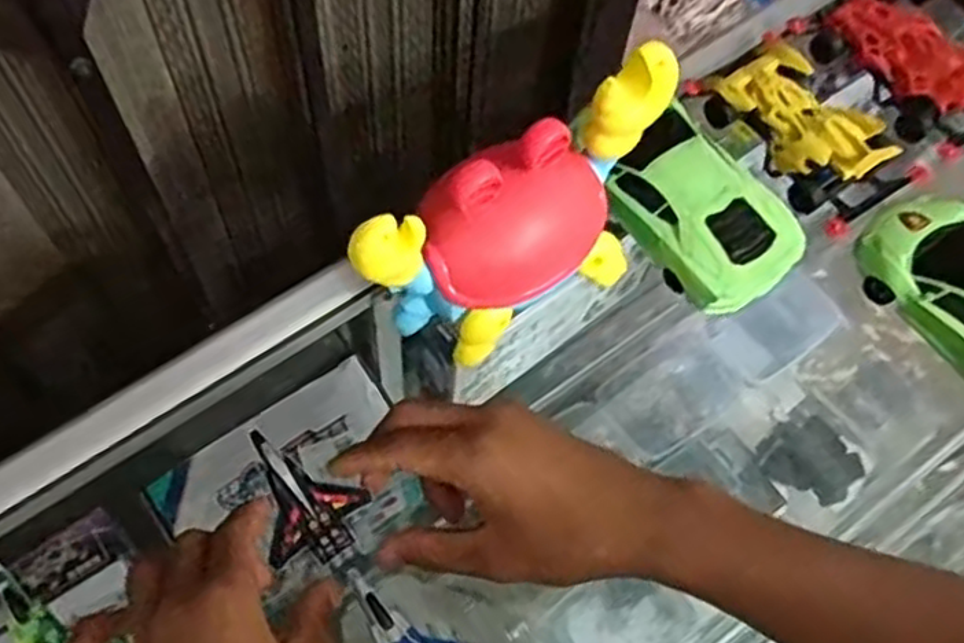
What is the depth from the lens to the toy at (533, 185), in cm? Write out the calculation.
Edges: (356, 274), (680, 67)
True size across the line of sight ≈ 19.8 cm
Size in the image = √((680 − 356)² + (274 − 67)²) = 384 px
Focal length ≈ 870 px
Depth = focal length × true size / size in the image = 870 × 19.8 / 384 = 44.9 cm
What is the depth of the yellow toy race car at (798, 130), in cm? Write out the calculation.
Edges: (736, 65), (877, 206)
True size across the line of sight ≈ 12.9 cm
Size in the image = √((877 − 736)² + (206 − 65)²) = 199 px
Depth = focal length × true size / size in the image = 870 × 12.9 / 199 = 56.4 cm
